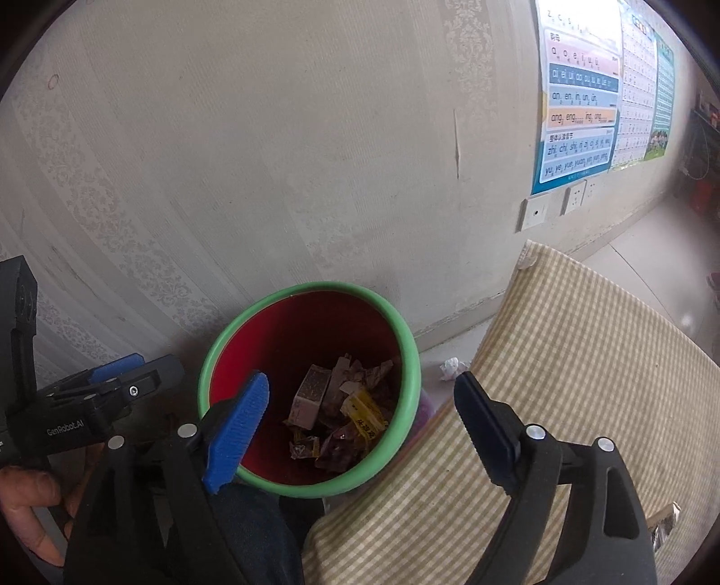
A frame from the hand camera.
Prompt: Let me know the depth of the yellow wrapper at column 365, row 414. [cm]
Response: ~31.5 cm

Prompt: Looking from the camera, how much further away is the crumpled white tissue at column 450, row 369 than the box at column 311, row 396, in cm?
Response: ~31.0 cm

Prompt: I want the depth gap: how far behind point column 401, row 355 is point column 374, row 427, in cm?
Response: ~6.1 cm

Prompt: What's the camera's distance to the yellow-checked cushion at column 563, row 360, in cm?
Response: ~22.7 cm

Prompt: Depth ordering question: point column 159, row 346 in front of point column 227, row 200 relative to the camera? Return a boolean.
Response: false

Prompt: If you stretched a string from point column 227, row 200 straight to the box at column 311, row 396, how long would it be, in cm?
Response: ~28.3 cm

